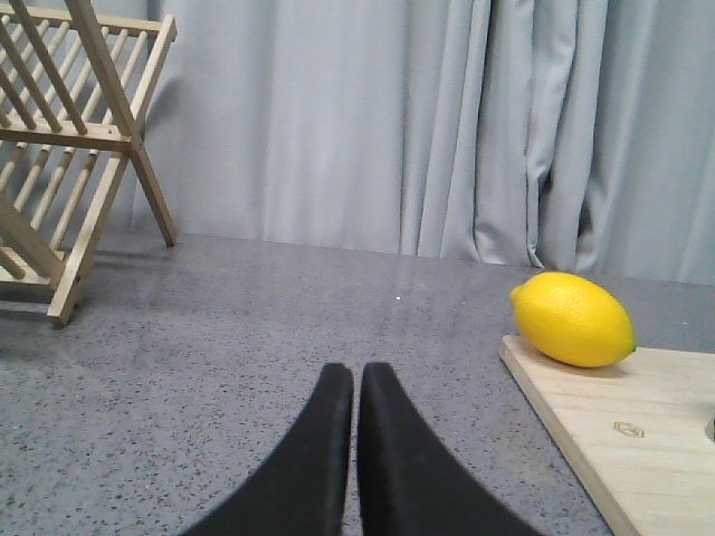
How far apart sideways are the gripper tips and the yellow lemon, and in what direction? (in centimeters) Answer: right: 15.1 cm
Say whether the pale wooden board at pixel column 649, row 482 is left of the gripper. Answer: no
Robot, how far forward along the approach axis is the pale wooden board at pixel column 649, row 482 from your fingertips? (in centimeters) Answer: about 12.3 cm
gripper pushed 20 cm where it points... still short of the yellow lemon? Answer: yes
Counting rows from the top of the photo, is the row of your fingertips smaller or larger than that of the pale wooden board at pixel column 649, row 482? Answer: smaller
